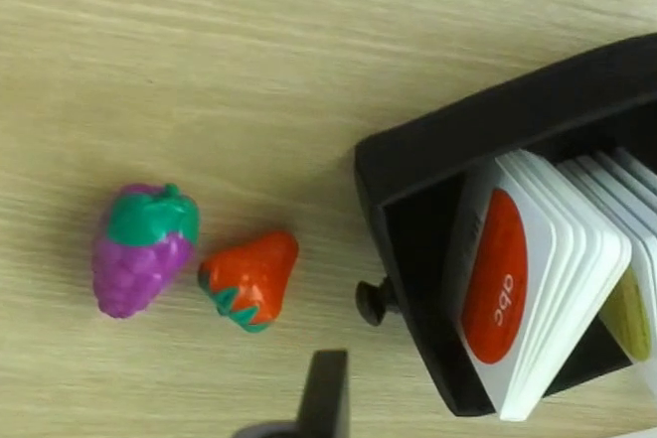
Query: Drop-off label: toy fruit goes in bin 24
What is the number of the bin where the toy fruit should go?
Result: The toy fruit should go in bin 24.
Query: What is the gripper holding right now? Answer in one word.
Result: Nothing
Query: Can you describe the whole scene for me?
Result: Two small toy fruits, one purple and green and one red and green, lie on a pale wood-grain surface. To the right is a black open container with a small round knob, holding a stack of white cards. Part of a dark gripper shows at the bottom edge.
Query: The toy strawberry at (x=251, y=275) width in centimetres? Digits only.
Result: 4.2
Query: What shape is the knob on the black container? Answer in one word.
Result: Round
